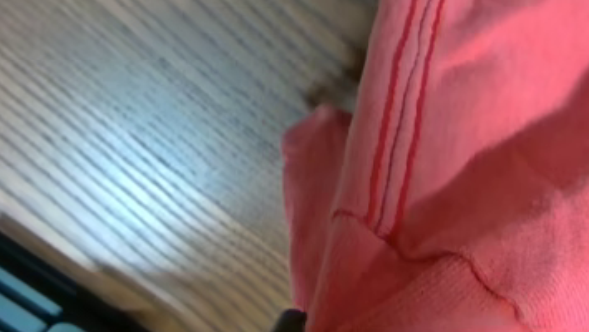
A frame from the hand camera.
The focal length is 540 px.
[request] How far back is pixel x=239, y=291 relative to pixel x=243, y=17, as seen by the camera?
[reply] 0.054 m
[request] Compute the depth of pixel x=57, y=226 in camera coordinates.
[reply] 0.267 m
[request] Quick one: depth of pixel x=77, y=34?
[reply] 0.229 m
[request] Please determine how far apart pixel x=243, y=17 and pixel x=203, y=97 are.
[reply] 0.039 m
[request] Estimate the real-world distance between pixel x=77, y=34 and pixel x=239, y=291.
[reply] 0.143 m
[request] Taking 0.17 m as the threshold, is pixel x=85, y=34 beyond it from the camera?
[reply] Yep
